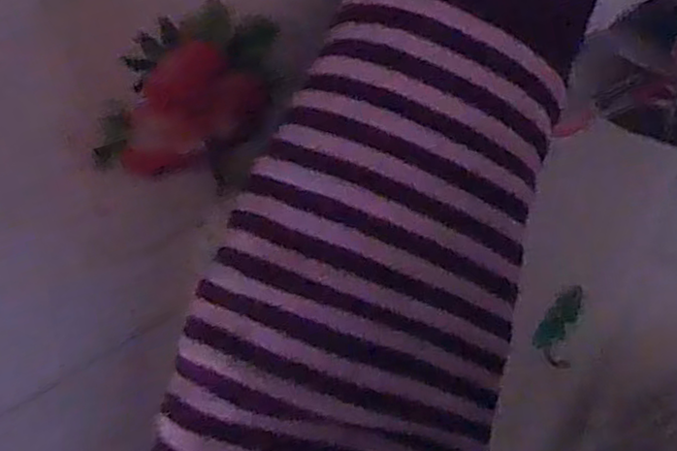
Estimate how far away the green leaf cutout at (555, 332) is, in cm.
57.2
